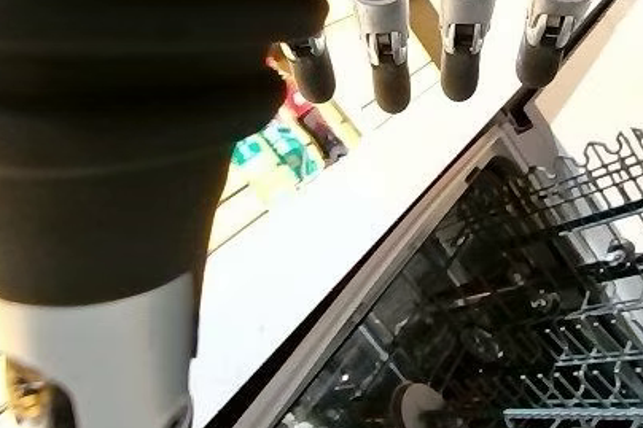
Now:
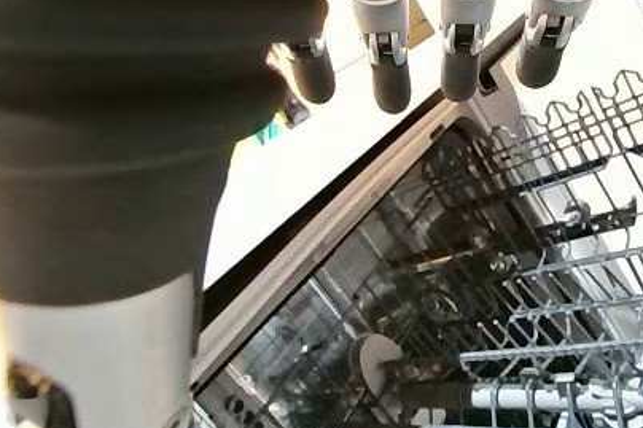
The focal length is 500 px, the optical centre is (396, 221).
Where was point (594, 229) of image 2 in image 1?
[639, 269]
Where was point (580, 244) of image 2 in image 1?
[625, 283]
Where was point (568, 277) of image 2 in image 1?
[614, 323]
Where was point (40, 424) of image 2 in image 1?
on the gripper
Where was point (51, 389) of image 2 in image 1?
on the gripper
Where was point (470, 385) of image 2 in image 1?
out of view
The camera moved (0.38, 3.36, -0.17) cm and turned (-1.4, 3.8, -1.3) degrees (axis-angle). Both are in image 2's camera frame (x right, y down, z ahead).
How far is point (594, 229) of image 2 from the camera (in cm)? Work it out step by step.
Match in image 1: (639, 269)
Lens distortion: small
Corrected for the turn = (639, 269) rotated by (1.4, -3.8, 1.3) degrees = (598, 260)
Disparity in y = 260 - 229 = 31 px
Pixels from centre = 260 - 221 = 39 px
Depth = (focal length * move down - pixels from centre * move ahead) / disparity = (500 * 3.36 - 39 * (-0.17)) / 31 = (1680 - (-6.63)) / 31 = 1686.63 / 31 = 54.4 cm
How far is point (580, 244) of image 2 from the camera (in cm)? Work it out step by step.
Match in image 1: (625, 283)
Lens distortion: small
Corrected for the turn = (625, 283) rotated by (1.4, -3.8, 1.3) degrees = (584, 274)
Disparity in y = 274 - 244 = 30 px
Pixels from centre = 274 - 221 = 53 px
Depth = (focal length * move down - pixels from centre * move ahead) / disparity = (500 * 3.36 - 53 * (-0.17)) / 30 = (1680 - (-9.01)) / 30 = 1689.01 / 30 = 56.3 cm
